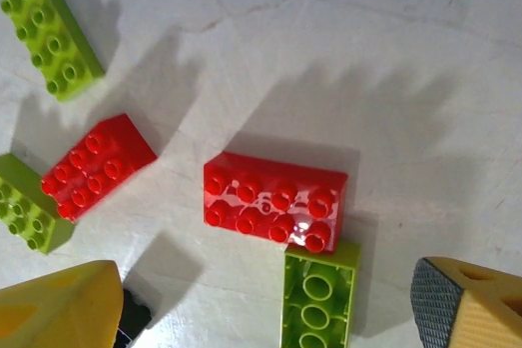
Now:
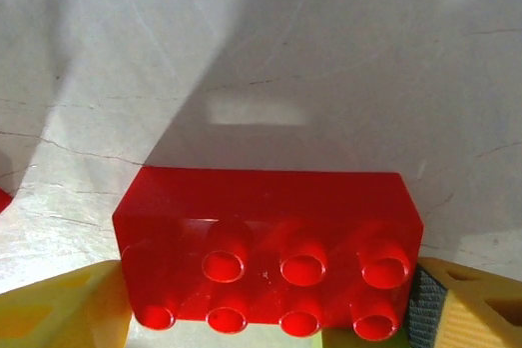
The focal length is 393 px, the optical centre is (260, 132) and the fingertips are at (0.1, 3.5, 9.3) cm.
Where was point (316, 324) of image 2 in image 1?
[286, 236]
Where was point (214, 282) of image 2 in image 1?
[241, 204]
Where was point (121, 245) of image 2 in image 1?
[205, 178]
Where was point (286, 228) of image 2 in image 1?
[276, 182]
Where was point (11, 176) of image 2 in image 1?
[159, 147]
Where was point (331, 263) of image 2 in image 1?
[295, 202]
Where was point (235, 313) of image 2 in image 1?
[249, 223]
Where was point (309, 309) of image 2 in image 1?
[283, 226]
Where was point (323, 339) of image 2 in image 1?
[285, 248]
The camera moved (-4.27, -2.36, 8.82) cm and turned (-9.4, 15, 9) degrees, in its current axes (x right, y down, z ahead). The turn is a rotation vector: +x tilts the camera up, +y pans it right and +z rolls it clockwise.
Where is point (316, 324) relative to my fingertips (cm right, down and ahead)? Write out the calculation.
Same point in image 1: (286, 236)
Lens distortion: small
Without the rotation = (286, 236) rotated by (9.4, -15, -9) degrees = (194, 173)
Parallax in y = 173 − 324 = -151 px
Pixels from centre = 173 − 132 = 41 px
Depth = (focal length × move down − pixels from centre × move ahead) ÷ parallax = (393 × (-2.36) − 41 × 8.82) ÷ (-151) = (-927.48 − 361.62) ÷ (-151) = -1289.1 ÷ (-151) = 8.5 cm
Right of the camera = (x − centre x) × depth ÷ focal length = (316 − 260) × 8.5 ÷ 393 = 1.2 cm
Down from the camera = (y − centre y) × depth ÷ focal length = (324 − 132) × 8.5 ÷ 393 = 4.2 cm
Offset = (right, down, depth) − fingertips = (1.2, 4.2, 8.5) − (0.1, 3.5, 9.3) = (1.1, 0.7, -0.8) cm
Would closing now pinch that exact spot? yes
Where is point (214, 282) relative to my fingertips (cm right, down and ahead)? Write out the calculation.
Same point in image 1: (241, 204)
Lens distortion: small
Without the rotation = (241, 204) rotated by (9.4, -15, -9) degrees = (143, 151)
Parallax in y = 151 − 282 = -131 px
Pixels from centre = 151 − 132 = 19 px
Depth = (focal length × move down − pixels from centre × move ahead) ÷ parallax = (393 × (-2.36) − 19 × 8.82) ÷ (-131) = (-927.48 − 167.58) ÷ (-131) = -1095.06 ÷ (-131) = 8.4 cm
Right of the camera = (x − centre x) × depth ÷ focal length = (214 − 260) × 8.4 ÷ 393 = -1.0 cm
Down from the camera = (y − centre y) × depth ÷ focal length = (282 − 132) × 8.4 ÷ 393 = 3.2 cm
Offset = (right, down, depth) − fingertips = (-1.0, 3.2, 8.4) − (0.1, 3.5, 9.3) = (-1.1, -0.3, -0.9) cm
Would closing now pinch that exact spot? yes
